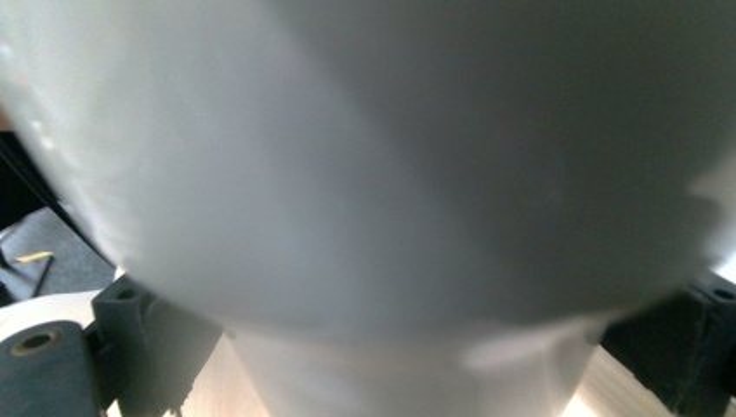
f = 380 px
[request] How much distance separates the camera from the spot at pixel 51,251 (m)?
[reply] 1.41
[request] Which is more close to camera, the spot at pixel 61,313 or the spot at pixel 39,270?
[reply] spot at pixel 61,313
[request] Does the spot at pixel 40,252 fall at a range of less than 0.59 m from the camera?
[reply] No
